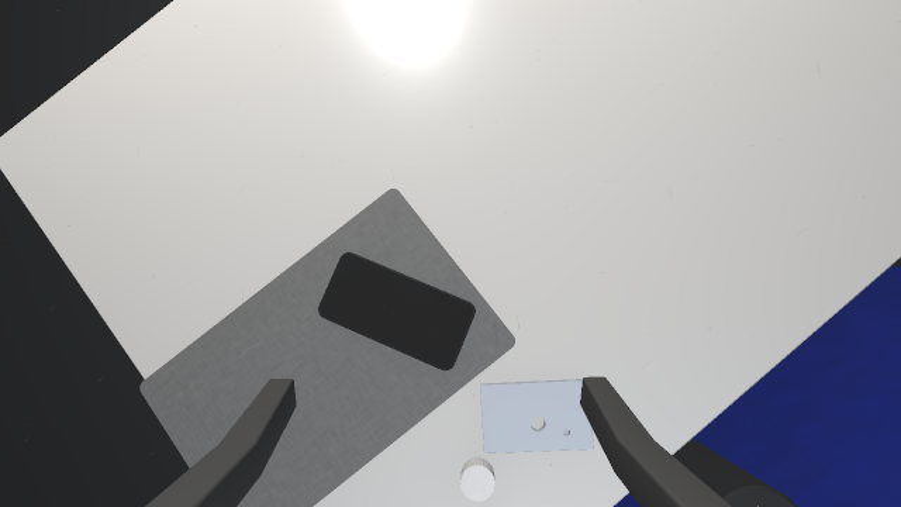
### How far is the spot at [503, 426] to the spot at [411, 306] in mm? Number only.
154

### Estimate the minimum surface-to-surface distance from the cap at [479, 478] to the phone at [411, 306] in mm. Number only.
93

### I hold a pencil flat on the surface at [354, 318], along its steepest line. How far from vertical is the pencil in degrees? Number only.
90

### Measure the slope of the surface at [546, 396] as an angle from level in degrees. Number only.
0

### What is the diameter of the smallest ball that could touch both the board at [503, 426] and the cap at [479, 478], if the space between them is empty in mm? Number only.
8

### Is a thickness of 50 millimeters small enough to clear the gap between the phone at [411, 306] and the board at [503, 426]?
No.

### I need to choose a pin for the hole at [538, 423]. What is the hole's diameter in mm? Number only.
15

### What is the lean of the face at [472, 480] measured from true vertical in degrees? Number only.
90

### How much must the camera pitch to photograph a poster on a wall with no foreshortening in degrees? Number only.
82

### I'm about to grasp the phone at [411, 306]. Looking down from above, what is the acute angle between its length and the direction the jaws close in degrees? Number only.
23

